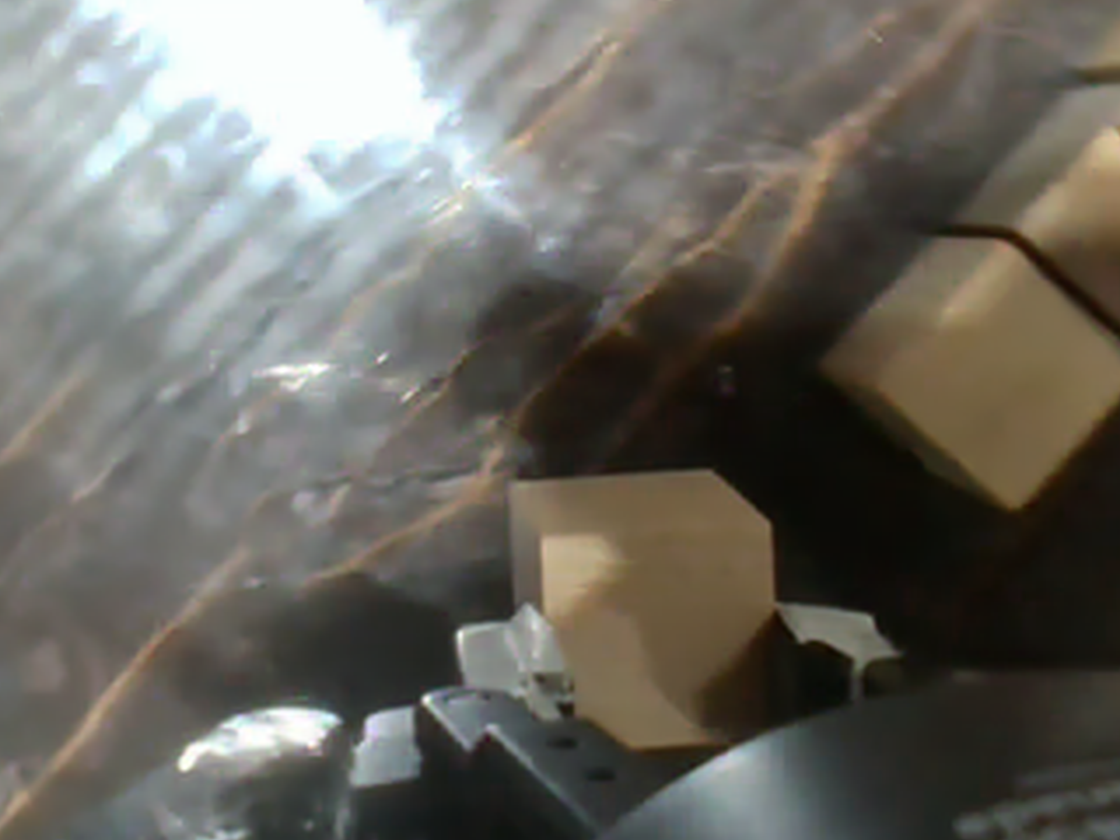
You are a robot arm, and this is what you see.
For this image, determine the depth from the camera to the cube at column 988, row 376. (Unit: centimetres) Looks like 23.9 cm.
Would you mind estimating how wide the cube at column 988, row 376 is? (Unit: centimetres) It's about 3.8 cm across.
